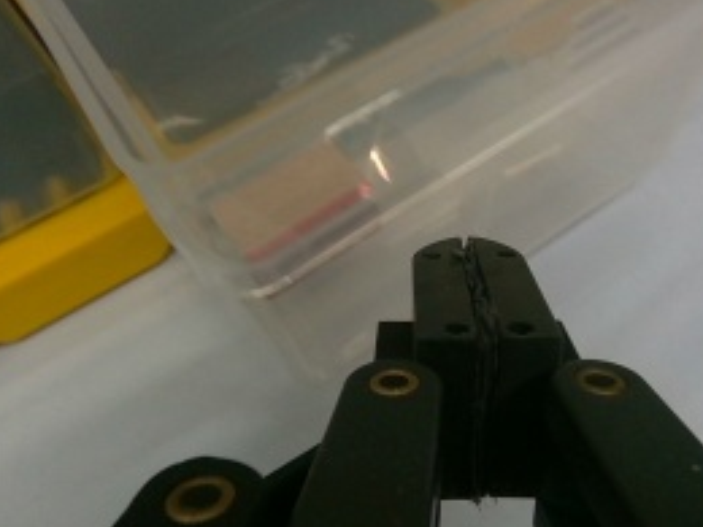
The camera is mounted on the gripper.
which of point (74, 398) and the small reddish block at (287, 214) does the camera see from farther away
I think point (74, 398).

how far is point (615, 244) from the small reddish block at (287, 214) in real life
I'd say 9.5 centimetres.

does point (615, 244) sit closer to the lens than point (615, 82) does
Write 1 for yes and 0 for no.
1

Check whether the distance from the camera to point (201, 295) exceeds 30 centimetres. Write 1 for yes and 0 for no.
0

Taking point (431, 406) as the closer one, how much farther is point (555, 14)?
It's 13.8 centimetres deeper.

Please report the distance between the lens and point (174, 458).
I'd estimate 15.7 centimetres.

How far apart, point to point, are point (74, 398) and point (431, 406)?
Somewhere around 13.6 centimetres.

Calculate the distance from point (174, 458) to point (201, 295).
I get 4.8 centimetres.

